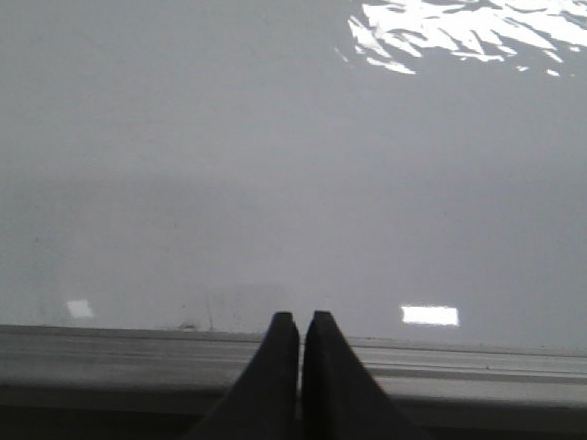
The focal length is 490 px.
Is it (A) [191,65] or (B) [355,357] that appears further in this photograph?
(A) [191,65]

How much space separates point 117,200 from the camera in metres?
0.176

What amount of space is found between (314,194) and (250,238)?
2.7 cm

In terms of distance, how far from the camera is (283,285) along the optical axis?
170 millimetres

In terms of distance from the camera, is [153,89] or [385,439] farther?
[153,89]

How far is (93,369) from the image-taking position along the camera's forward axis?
166mm

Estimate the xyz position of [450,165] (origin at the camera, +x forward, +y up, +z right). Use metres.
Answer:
(0.178, 0.020, 0.057)

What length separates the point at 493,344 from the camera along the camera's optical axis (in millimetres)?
163

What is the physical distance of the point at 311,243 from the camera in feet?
0.571

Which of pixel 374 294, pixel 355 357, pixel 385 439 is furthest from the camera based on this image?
pixel 374 294

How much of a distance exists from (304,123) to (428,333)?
0.085 m

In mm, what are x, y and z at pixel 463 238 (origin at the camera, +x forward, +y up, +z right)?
(173, -6, 60)

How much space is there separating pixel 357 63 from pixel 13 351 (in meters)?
0.158

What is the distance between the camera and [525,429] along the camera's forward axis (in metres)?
0.159

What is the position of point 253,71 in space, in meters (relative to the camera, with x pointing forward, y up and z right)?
(0.184, 0.055, -0.015)

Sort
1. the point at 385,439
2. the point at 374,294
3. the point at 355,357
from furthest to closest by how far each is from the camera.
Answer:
the point at 374,294 → the point at 355,357 → the point at 385,439

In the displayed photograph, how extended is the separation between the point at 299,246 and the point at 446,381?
0.066 meters

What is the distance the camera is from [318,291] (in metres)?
0.169

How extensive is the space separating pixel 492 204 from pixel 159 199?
0.118m

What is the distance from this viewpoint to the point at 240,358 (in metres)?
0.168

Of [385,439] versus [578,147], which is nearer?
[385,439]

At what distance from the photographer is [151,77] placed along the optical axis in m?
0.182

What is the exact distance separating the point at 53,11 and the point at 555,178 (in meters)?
0.191
